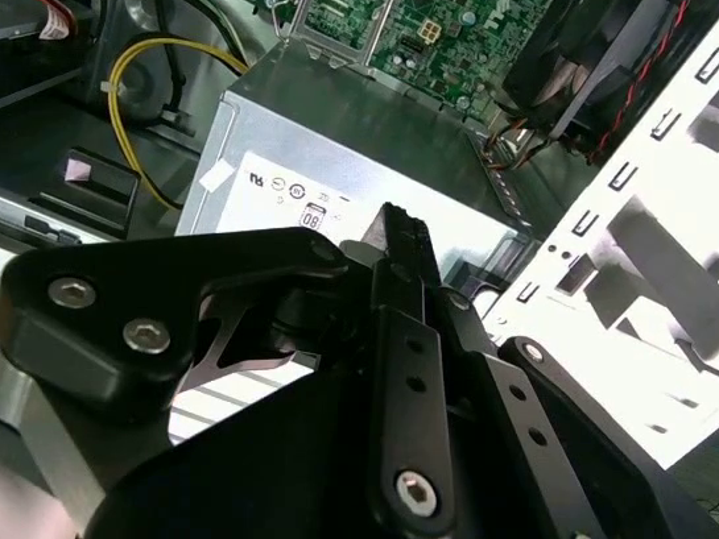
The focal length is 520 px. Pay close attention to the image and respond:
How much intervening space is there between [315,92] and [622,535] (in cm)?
21.6

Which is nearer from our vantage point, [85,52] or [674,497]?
[674,497]

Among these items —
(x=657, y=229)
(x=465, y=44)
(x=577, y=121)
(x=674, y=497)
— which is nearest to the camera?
(x=674, y=497)

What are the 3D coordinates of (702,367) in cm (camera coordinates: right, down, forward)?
(27.4, 7.8, 41.4)

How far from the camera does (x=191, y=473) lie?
0.063m

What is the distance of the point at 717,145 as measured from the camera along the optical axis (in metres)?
0.336

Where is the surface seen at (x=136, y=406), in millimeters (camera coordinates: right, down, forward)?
(-31, 19, 71)

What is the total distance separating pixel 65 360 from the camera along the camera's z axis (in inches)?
2.72

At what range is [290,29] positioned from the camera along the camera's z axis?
0.954ft

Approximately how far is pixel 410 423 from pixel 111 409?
4.1cm

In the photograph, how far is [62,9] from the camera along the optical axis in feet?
0.869

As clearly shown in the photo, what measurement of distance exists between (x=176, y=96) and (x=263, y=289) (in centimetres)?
29.1

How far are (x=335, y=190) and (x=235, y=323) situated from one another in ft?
0.397

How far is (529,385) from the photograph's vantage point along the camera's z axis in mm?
97

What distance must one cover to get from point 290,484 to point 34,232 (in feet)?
0.672

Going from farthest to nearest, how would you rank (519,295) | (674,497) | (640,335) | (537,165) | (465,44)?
(640,335) → (465,44) → (537,165) → (519,295) → (674,497)

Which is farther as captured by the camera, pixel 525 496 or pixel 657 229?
pixel 657 229

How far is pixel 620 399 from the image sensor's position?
490 millimetres

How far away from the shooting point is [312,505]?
0.215 feet

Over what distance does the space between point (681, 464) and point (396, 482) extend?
83.76 inches

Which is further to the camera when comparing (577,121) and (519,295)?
(519,295)

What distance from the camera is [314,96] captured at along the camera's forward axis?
24.2 cm

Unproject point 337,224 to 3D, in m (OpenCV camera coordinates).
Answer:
(-0.010, -0.019, 0.224)
